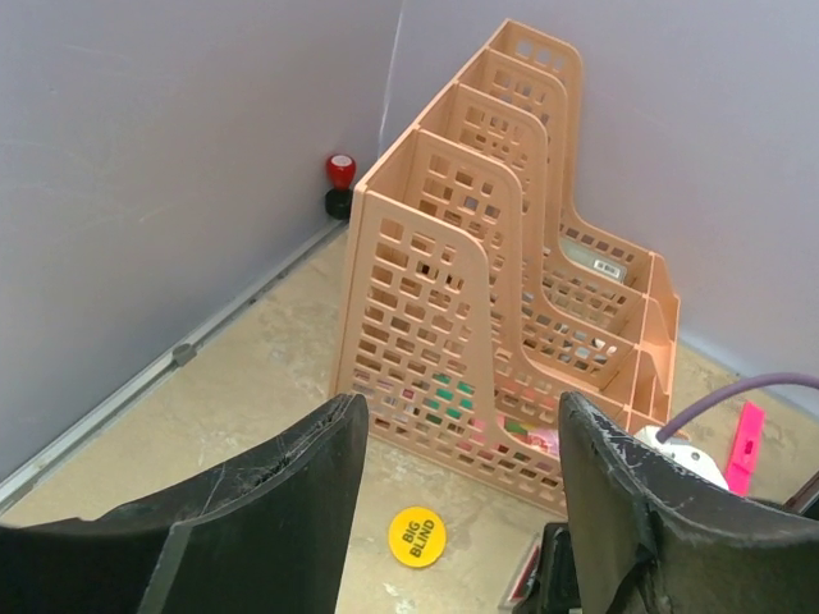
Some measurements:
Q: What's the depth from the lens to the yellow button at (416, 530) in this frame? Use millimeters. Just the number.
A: 468
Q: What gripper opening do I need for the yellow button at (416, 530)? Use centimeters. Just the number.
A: 4.9
